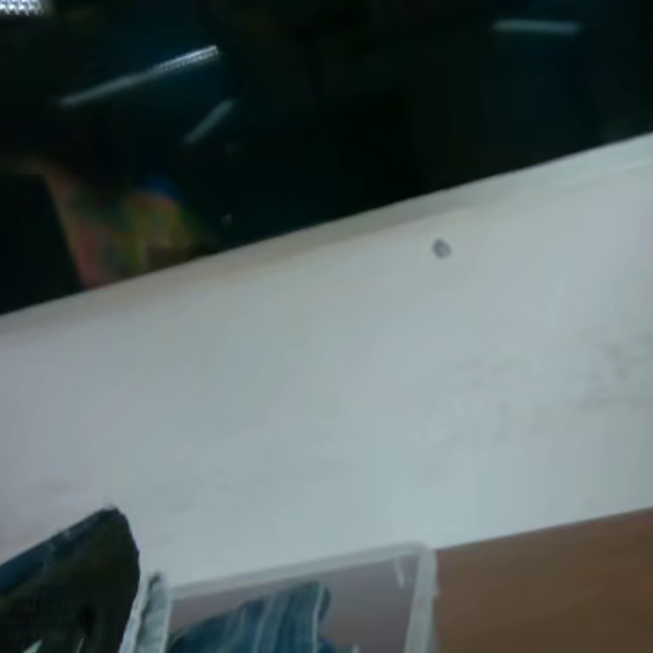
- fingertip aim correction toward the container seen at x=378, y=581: left: 28 millimetres; down: 271 millimetres
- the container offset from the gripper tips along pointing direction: 234 millimetres
